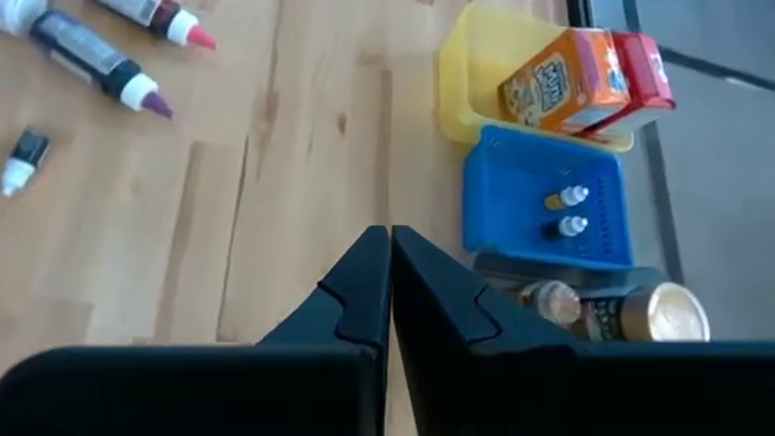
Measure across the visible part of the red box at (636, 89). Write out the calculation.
Actual size ≈ 8.4 cm
Endpoints: (622, 134), (653, 41)
Apparent size = √((653 - 622)² + (134 - 41)²) = 98 px
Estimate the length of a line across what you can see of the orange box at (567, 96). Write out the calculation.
Actual size ≈ 8.1 cm
Endpoints: (544, 49), (584, 129)
Apparent size = √((584 - 544)² + (129 - 49)²) = 89 px
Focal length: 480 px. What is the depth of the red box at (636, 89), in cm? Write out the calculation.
Depth = focal length × actual size / apparent size = 480 × 8.4 / 98 = 41.1 cm
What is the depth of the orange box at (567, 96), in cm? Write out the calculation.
Depth = focal length × actual size / apparent size = 480 × 8.1 / 89 = 43.7 cm
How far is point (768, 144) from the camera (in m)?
2.007
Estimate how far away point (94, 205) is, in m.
0.360
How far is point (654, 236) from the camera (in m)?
1.657
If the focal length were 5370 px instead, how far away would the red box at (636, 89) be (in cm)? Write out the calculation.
Depth = focal length × actual size / apparent size = 5370 × 8.4 / 98 = 460.3 cm
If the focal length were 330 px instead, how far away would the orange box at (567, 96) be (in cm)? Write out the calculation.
Depth = focal length × actual size / apparent size = 330 × 8.1 / 89 = 30.0 cm
